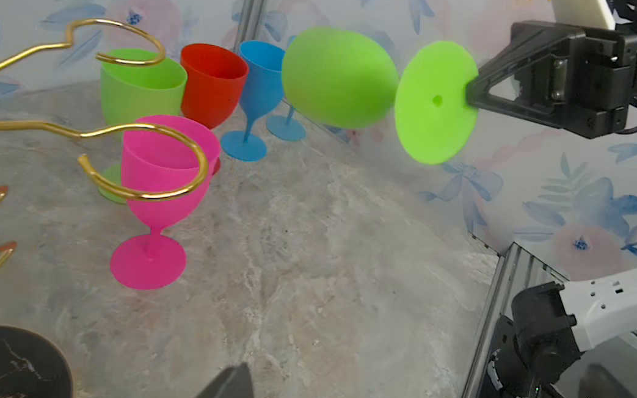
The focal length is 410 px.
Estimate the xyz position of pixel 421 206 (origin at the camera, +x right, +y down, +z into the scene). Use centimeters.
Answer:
(20.4, 1.4, 78.4)

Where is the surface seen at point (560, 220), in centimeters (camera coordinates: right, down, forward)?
(46.7, 4.3, 72.0)

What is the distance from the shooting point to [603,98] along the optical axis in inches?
9.27

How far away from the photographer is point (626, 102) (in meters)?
0.234

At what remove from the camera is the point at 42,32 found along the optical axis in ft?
2.200

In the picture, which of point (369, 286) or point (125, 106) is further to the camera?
point (369, 286)

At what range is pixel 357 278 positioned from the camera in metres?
0.617

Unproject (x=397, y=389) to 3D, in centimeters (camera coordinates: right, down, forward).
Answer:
(10.1, 21.5, 51.5)

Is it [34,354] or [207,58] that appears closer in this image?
[34,354]

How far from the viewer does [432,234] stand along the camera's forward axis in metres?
0.738

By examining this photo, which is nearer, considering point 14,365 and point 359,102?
point 359,102

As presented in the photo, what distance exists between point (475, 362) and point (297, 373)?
25.2cm

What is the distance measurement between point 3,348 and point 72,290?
3.10 inches

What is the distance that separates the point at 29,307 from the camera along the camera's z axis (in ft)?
1.581

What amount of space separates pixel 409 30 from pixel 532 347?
0.560 meters

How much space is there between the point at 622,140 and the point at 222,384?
74.5 centimetres

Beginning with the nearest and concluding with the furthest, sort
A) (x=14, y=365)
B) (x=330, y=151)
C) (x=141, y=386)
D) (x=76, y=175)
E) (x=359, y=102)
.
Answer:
(x=359, y=102)
(x=14, y=365)
(x=141, y=386)
(x=76, y=175)
(x=330, y=151)

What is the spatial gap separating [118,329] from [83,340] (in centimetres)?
2.8

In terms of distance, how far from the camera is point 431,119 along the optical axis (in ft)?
0.827

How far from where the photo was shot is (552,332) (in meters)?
0.445

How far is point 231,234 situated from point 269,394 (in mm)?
210

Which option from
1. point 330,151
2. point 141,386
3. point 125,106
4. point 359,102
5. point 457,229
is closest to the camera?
point 359,102

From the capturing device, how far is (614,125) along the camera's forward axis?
240 millimetres
